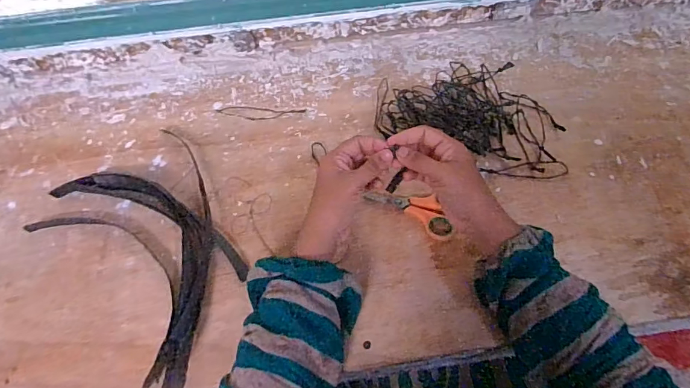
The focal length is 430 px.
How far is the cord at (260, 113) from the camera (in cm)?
59.7
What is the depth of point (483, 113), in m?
0.568
